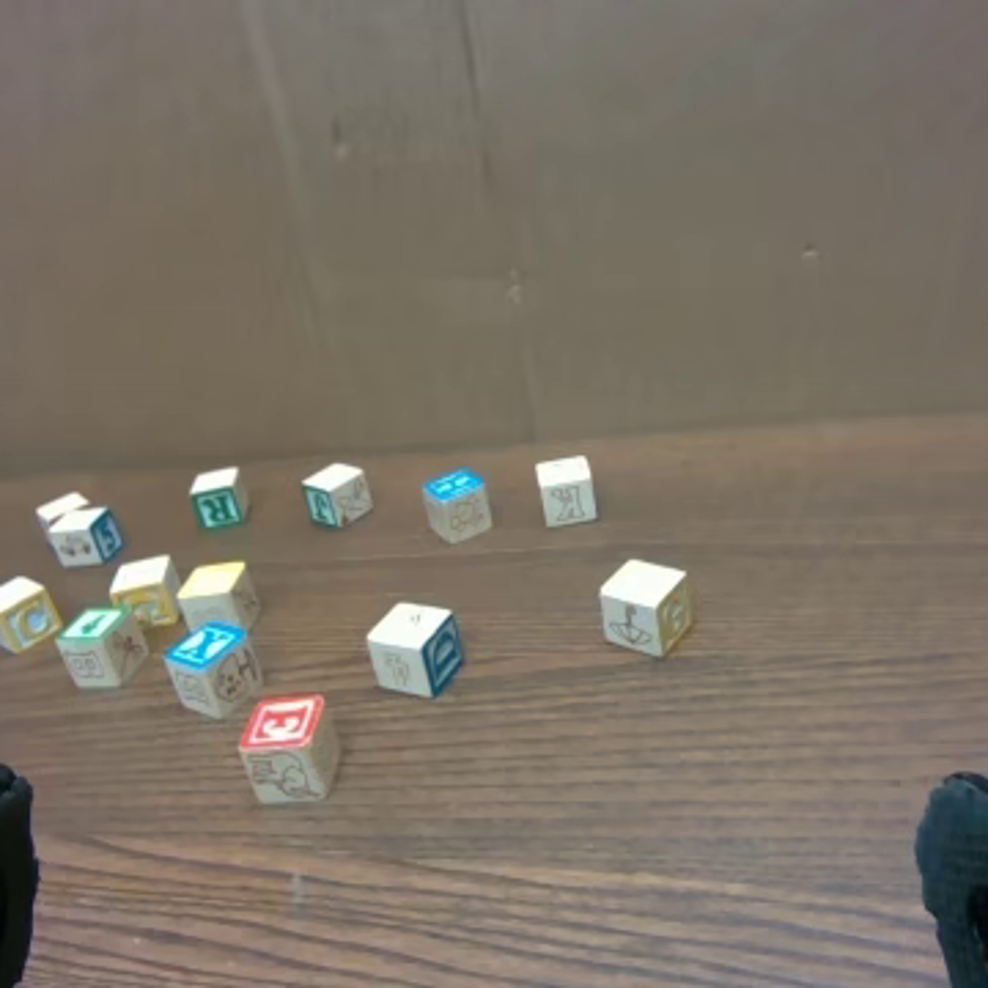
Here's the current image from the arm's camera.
> Would taping a card over the right half of the image leave the teal-faced cube at (x=215, y=668) mostly uncovered?
1: yes
2: no
1
> From which side of the photo should a sideways-moving cover start so that the pale cream cube at (x=563, y=476) stays visible longer than the teal-faced cube at (x=215, y=668), left or right?
1: left
2: right
1
